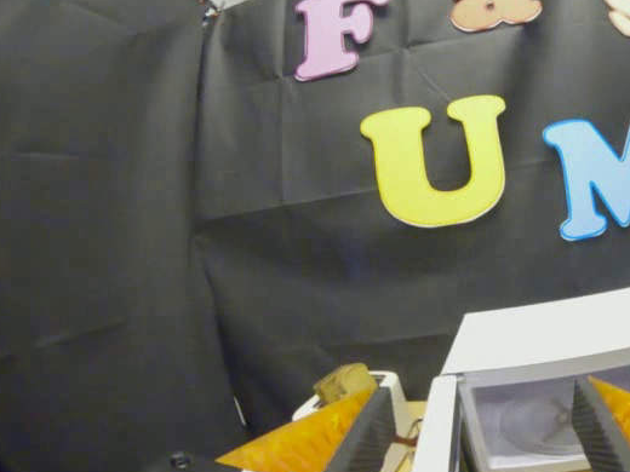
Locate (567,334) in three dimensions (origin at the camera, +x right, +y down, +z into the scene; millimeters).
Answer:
(331, 164, 432)

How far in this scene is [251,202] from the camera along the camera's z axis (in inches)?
38.44

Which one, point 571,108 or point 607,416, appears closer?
point 607,416

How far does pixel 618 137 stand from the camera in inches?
26.57

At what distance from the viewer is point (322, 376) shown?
36.17 inches

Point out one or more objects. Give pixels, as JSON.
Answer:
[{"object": "white toaster", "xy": [394, 385]}]

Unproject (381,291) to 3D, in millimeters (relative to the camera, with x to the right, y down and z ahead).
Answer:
(146, 143, 869)

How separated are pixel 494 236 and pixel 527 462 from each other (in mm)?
550

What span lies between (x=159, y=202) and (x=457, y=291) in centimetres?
75.5

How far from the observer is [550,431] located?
482 mm

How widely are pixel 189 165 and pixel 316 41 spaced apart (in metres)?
0.527

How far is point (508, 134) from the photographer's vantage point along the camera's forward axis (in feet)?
2.584

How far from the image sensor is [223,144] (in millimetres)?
1027

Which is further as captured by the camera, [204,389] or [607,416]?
[204,389]

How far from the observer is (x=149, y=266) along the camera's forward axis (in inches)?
34.08

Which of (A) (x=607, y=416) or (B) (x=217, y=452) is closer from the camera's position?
(A) (x=607, y=416)

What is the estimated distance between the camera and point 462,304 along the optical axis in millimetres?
805

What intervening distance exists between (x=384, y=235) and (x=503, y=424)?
52.2cm
